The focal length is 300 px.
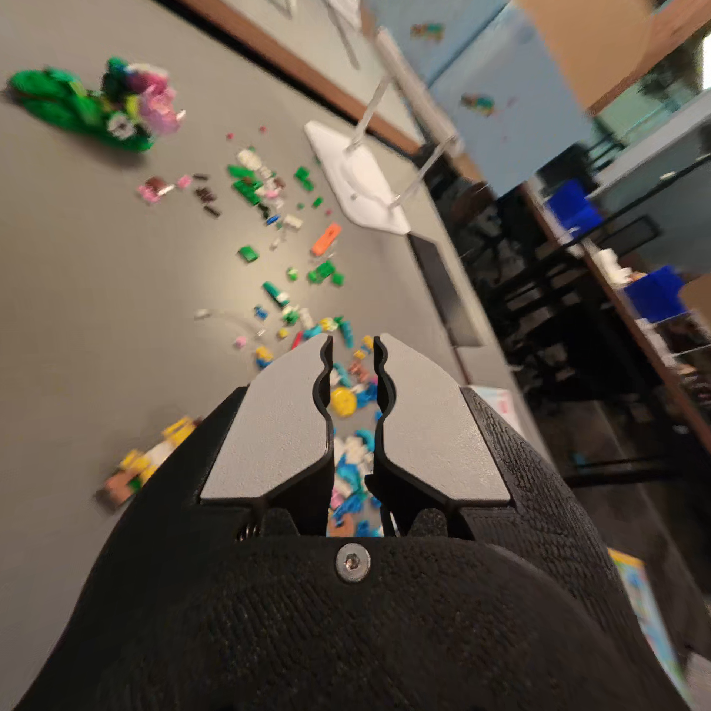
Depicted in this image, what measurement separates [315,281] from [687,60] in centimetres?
468.9

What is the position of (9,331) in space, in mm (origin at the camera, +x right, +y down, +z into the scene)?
(-219, -15, 189)

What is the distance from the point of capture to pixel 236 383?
26.1 centimetres

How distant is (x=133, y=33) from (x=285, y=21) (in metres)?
0.31

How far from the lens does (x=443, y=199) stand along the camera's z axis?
114.78 inches

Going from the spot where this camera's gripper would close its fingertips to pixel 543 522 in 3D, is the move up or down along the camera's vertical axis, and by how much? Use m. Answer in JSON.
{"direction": "down", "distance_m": 0.043}

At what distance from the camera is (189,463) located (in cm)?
6.9

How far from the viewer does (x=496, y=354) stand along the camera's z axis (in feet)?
1.95

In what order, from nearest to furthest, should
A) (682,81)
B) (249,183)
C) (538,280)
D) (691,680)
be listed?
(249,183)
(691,680)
(538,280)
(682,81)

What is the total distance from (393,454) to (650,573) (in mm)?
3478

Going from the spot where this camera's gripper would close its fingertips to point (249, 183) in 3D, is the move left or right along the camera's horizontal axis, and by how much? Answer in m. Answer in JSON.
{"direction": "left", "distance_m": 0.130}

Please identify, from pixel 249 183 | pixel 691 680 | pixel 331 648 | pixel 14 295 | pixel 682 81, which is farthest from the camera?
pixel 682 81

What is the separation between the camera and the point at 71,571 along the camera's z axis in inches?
6.42

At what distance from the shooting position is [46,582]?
157 millimetres

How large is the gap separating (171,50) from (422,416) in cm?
58.2

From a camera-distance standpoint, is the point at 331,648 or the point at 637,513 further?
the point at 637,513

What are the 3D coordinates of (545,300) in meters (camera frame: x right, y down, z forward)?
(1.162, -0.334, 1.826)

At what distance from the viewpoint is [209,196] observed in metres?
0.33

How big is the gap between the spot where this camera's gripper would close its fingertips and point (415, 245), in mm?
500

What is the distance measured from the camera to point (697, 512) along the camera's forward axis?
2.75 meters

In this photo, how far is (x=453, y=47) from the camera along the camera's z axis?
39.4 centimetres

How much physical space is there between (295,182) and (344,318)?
0.23 metres

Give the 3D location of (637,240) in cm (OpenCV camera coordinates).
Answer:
(191.7, -77.8, 202.6)

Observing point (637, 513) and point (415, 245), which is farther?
point (637, 513)

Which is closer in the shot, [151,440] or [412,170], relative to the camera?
[151,440]

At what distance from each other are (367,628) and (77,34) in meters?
0.55

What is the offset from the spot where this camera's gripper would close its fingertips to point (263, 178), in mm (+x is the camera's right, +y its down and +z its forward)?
(-122, -225, 252)
